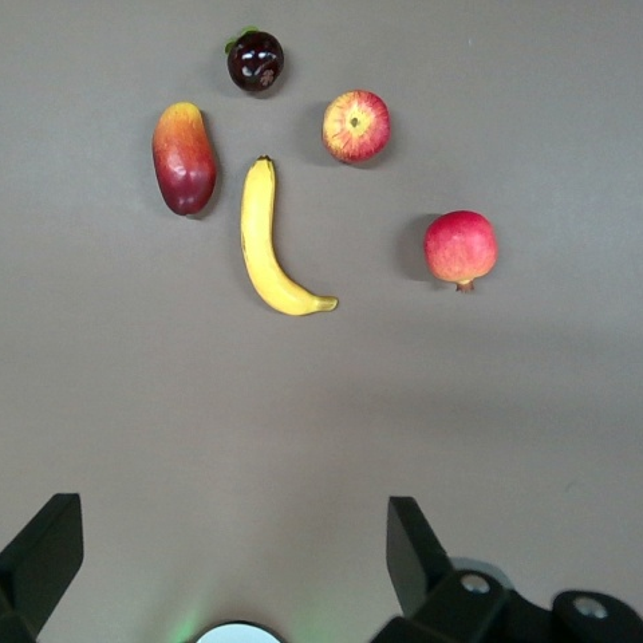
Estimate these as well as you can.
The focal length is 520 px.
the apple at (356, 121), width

Around 6.8cm

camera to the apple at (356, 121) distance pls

Around 53.4cm

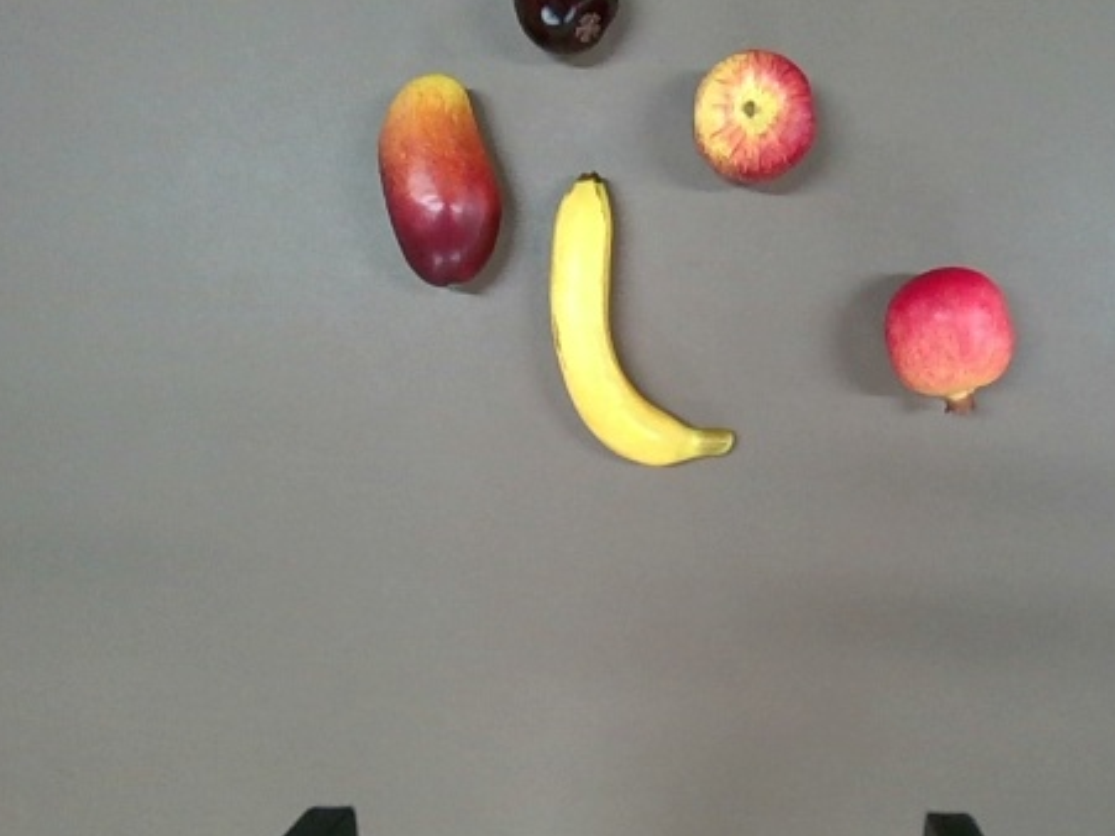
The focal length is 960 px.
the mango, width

Around 6.5cm

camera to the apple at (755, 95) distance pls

Around 53.7cm

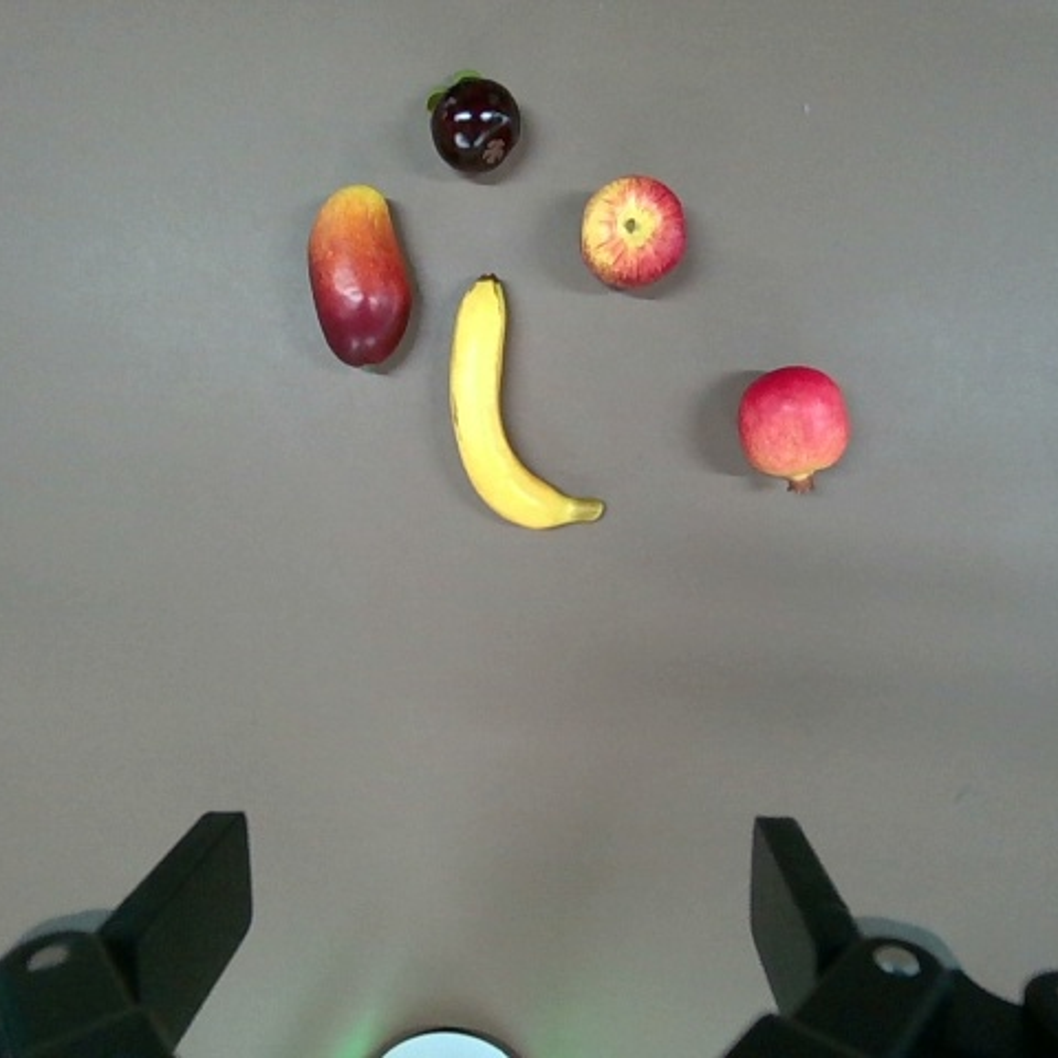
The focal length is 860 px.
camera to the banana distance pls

Around 62.2cm

